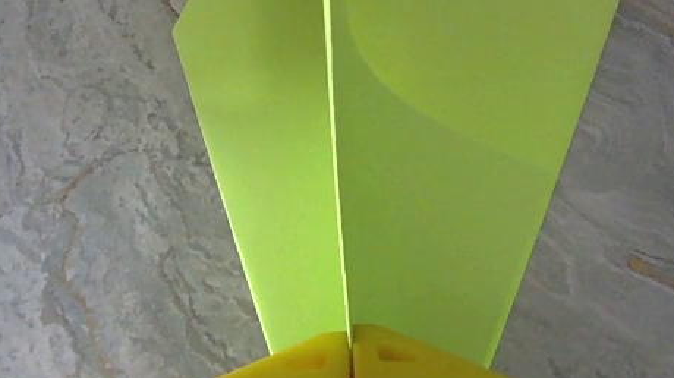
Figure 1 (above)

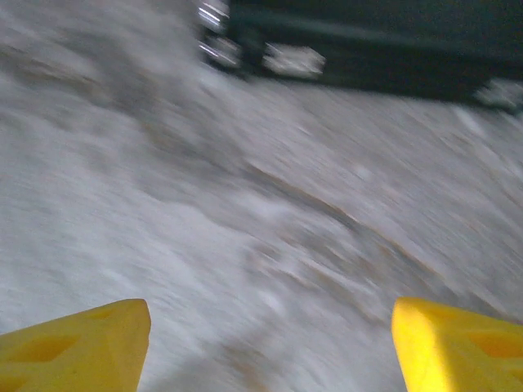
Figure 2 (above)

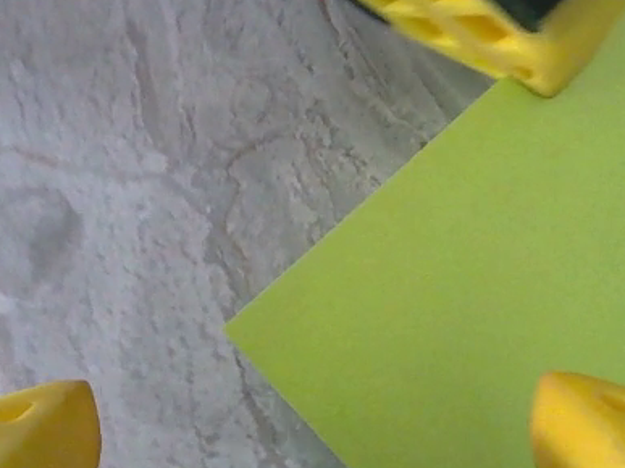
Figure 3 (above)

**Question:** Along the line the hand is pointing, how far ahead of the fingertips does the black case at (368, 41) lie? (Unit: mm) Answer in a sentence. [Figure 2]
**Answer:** Counting only the direction the gripper points, the black case at (368, 41) is ahead of the jaw tips by 166 millimeters.

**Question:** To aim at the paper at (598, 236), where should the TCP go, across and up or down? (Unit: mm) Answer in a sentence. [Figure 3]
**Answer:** Pointing the fingers straight at the paper at (598, 236) calls for a shift of 56 millimeters to the right and 8 millimeters up.

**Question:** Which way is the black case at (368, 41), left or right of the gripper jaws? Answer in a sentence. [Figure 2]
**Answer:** Relative to the gripper, the black case at (368, 41) is on the right.

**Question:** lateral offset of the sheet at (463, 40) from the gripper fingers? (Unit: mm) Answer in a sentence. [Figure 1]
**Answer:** The side-to-side move that centers the gripper on the sheet at (463, 40) is 25 millimeters to the right.

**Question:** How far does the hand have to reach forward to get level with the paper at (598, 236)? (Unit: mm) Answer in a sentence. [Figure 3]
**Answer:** The remaining forward travel before the fingers are even with the paper at (598, 236) is 36 millimeters.

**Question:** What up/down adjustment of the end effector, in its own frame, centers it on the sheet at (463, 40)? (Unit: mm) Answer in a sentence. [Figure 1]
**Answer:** For the arm to point straight at the sheet at (463, 40), its up/down shift in the gripper's own frame is 38 millimeters up.

